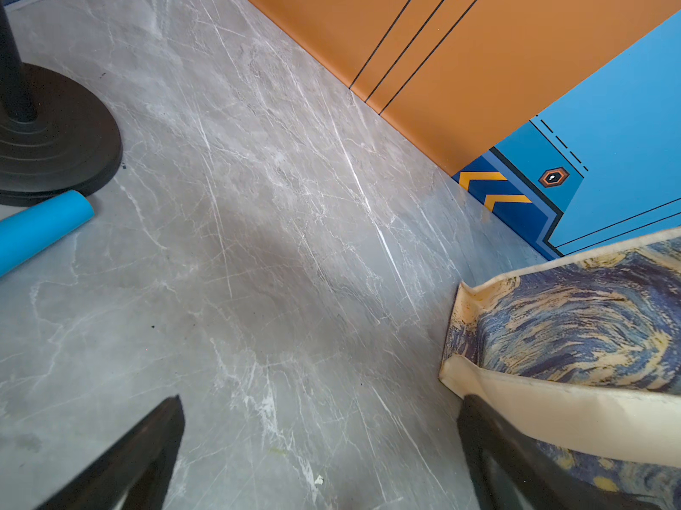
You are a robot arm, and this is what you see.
Question: Is the blue tube located at [2, 250] at a distance of less than 400mm from the tips of the gripper fingers?
(1) No (2) Yes
Answer: 2

